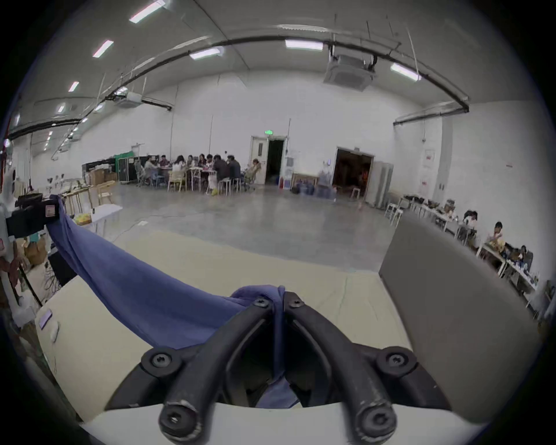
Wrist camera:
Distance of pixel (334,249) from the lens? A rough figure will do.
2.4 metres
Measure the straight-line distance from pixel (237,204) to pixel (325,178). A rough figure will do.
3.7 metres
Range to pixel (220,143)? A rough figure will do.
6.4 metres
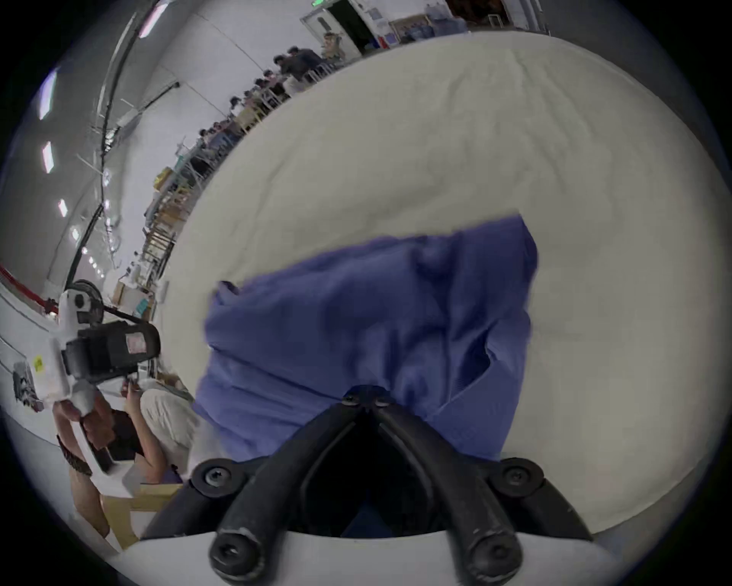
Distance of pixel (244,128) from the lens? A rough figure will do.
3.6 metres
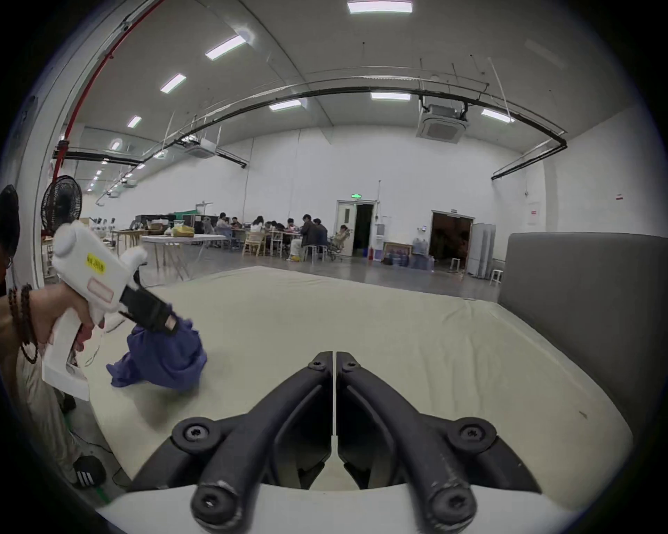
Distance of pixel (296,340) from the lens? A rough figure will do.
0.6 metres
